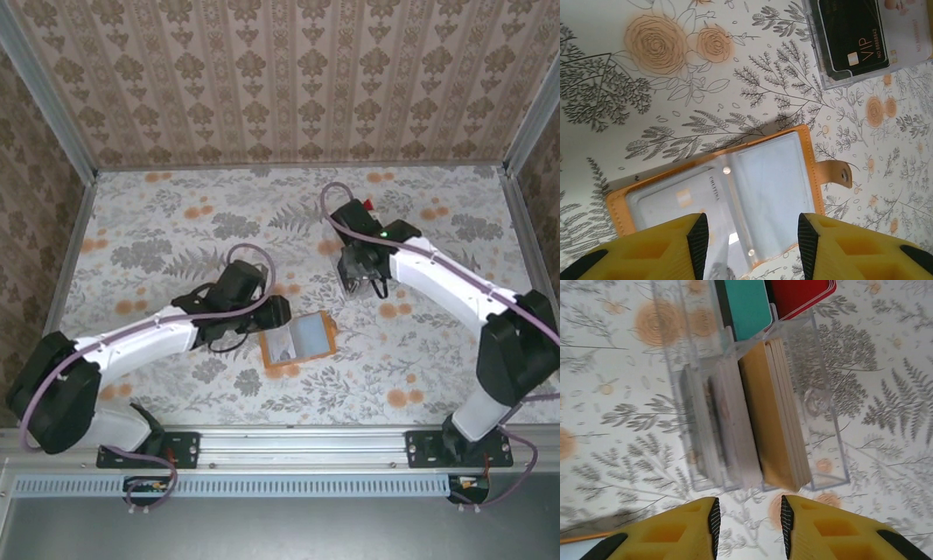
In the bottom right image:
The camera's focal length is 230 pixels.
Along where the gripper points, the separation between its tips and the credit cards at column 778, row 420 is 4.8 cm.
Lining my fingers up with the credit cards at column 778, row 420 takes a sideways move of 1.7 cm to the right.
